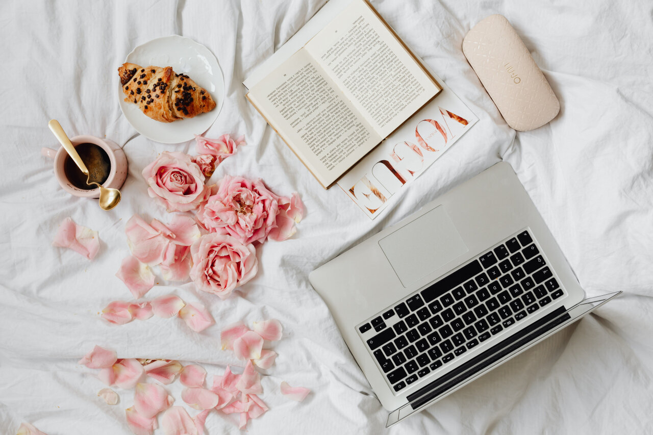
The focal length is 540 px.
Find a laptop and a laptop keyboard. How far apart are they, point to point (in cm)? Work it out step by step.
Laptop: at (450, 290), depth ≈ 76.0 cm
Laptop keyboard: at (459, 311), depth ≈ 76.0 cm
Offset across the image ≈ 3.1 cm
Depth offset = 76.0 − 76.0 = 0.0 cm
Straight-line distance = √(offset across the image² + depth offset²) = √(3.1² + 0.0²) = 3.1 cm
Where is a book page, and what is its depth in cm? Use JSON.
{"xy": [314, 117], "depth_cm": 77.5}
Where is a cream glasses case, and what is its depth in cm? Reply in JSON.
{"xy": [509, 74], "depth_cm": 75.8}
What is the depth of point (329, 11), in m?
0.79
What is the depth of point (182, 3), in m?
0.80
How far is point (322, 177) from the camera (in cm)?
77.3
